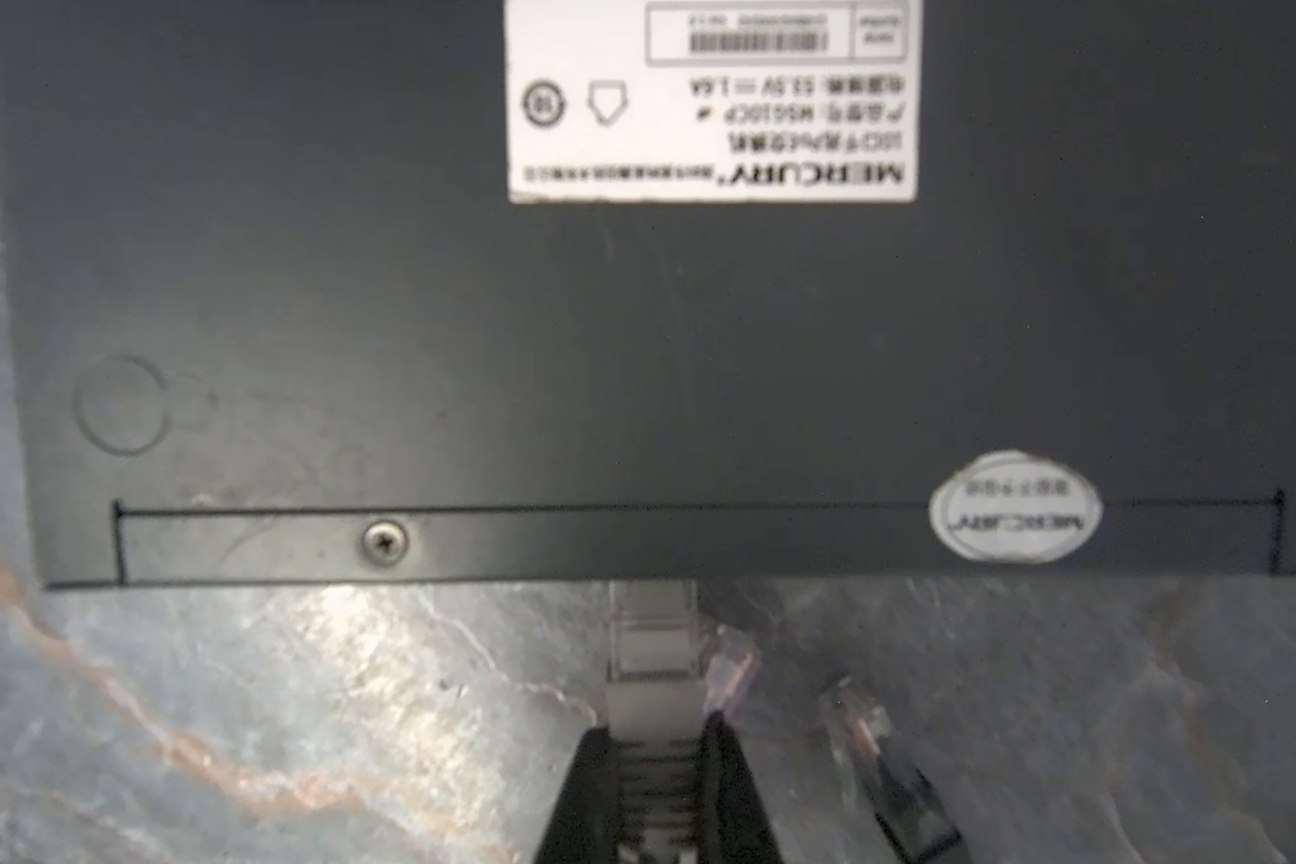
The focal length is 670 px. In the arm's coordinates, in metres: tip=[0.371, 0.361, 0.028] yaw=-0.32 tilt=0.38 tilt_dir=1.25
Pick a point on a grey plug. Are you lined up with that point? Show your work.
Grey plug: pixel (650, 670)
Going straight down, the gripper lands at: (641, 769)
Gap right in the picture: about 0.001 m
Gap up in the picture: about 0.016 m
Picture right, in the arm's axes = (cos(yaw), sin(yaw)) = (cos(-0.32), sin(-0.32)) = (0.949, -0.315)
Picture up, in the arm's axes = (-sin(yaw), cos(yaw)) = (0.315, 0.949)
Move = gap right * picture right + gap up * picture up = 0.001 * (0.949, -0.315) + 0.016 * (0.315, 0.949) = (0.006, 0.015) m
Goal = tip + move = (0.371, 0.361) + (0.006, 0.015) = (0.377, 0.376) m
Length of the move = sqrt(0.006^2 + 0.015^2) = 0.016 m
Lined up (within 0.02 m)? 0.016 < 0.02, so yes
